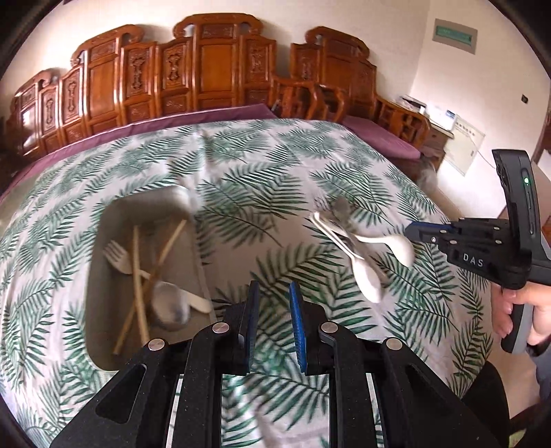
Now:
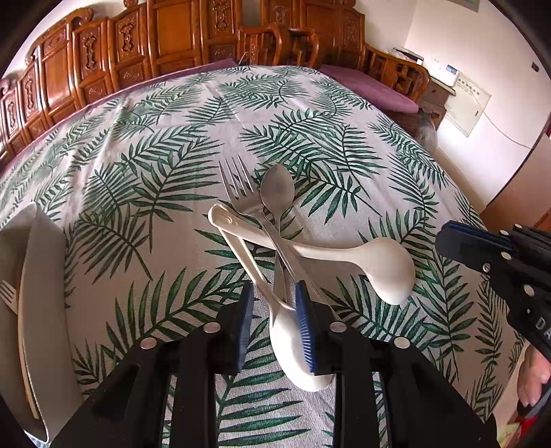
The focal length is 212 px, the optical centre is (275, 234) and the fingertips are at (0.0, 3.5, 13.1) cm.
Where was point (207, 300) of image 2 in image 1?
[317, 257]
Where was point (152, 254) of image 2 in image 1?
[279, 234]
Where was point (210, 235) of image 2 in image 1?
[311, 228]
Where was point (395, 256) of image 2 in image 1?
[403, 241]
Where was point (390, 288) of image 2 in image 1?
[403, 257]
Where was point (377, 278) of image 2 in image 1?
[397, 252]
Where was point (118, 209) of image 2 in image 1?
[241, 208]
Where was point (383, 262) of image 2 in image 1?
[399, 245]
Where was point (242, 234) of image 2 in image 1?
[330, 227]
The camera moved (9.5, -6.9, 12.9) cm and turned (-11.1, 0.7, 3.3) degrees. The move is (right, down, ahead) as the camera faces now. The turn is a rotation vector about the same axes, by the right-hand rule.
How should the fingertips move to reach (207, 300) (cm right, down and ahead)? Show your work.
Match in image 1: (317, 257)
Lens distortion: small
With the camera's turn undone = (317, 257) rotated by (11.1, -0.7, -3.3) degrees = (314, 213)
Shift in x = 314 − 207 = 107 px
Pixels from centre = 314 − 275 = 39 px
Depth = (focal length × move right − pixels from centre × move ahead) / shift = (212 × 9.5 − 39 × 12.9) / 107 = (2014 − 503.1) / 107 = 1510.9 / 107 = 14.1 cm
Right of the camera ≈ -4.8 cm
Down from the camera ≈ 4.7 cm
Offset = (right, down, depth) − fingertips = (-4.8, 4.7, 14.1) − (0.0, 3.5, 13.1) = (-4.8, 1.2, 1.0) cm
Would closing now pinch that exact spot? maybe
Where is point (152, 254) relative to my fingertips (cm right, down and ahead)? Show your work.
Match in image 1: (279, 234)
Lens distortion: too large to triangulate
Estimated depth ≈ 14.3 cm
Right of the camera ≈ -9.5 cm
Down from the camera ≈ 1.5 cm
Offset = (right, down, depth) − fingertips = (-9.5, 1.5, 14.3) − (0.0, 3.5, 13.1) = (-9.5, -2.0, 1.2) cm
Would closing now pinch that exact spot? no
